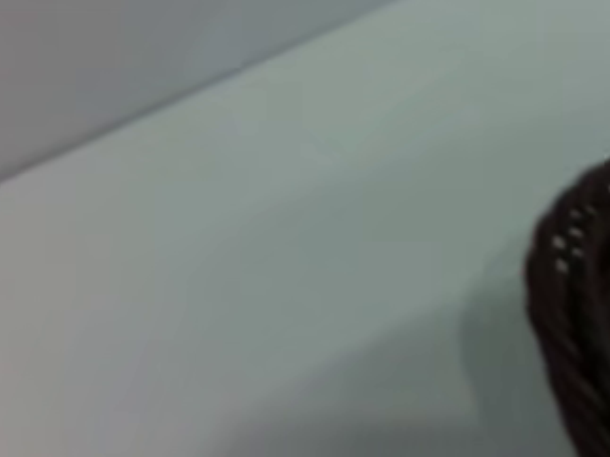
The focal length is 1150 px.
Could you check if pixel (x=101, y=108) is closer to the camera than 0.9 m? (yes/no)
Yes.
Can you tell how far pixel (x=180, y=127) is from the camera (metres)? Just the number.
0.484
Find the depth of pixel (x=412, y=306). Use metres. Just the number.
0.428
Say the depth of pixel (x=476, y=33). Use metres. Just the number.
0.485
